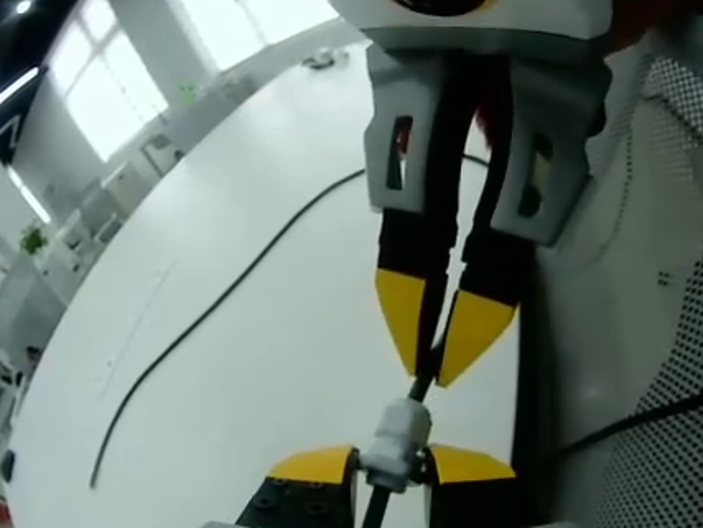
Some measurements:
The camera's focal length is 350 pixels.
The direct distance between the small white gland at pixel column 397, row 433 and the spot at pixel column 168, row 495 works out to 31 cm.
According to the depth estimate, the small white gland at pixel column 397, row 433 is 10 cm from the camera.
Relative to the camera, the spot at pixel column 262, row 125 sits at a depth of 98 cm.
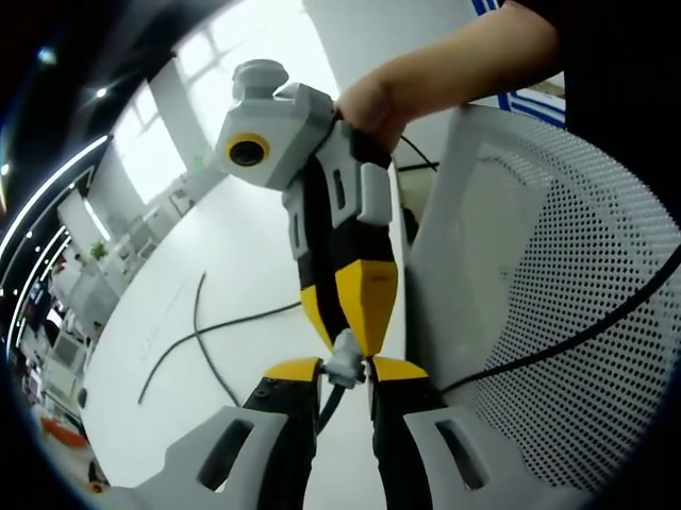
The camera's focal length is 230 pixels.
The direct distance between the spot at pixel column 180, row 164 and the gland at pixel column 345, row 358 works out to 340 cm.
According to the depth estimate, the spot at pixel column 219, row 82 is 172 cm from the camera.
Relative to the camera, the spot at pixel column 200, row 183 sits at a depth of 129 cm.
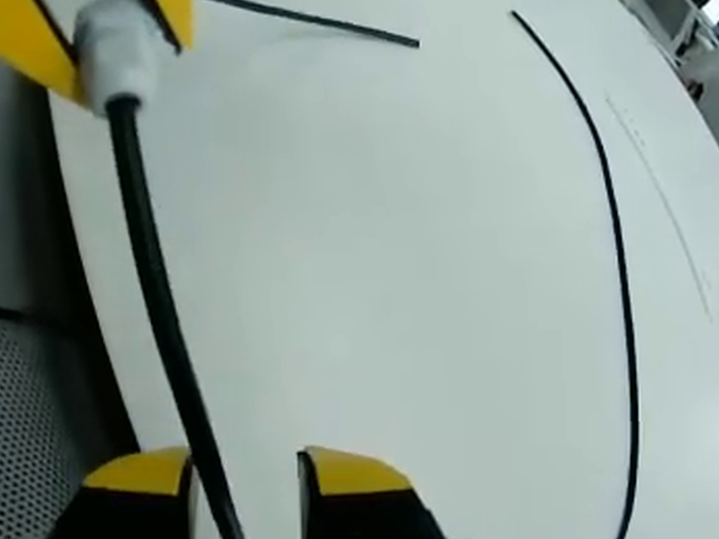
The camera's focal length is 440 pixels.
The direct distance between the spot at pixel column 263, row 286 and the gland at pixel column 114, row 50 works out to 14 cm.
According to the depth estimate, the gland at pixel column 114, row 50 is 8 cm from the camera.
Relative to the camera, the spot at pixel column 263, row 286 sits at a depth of 21 cm.
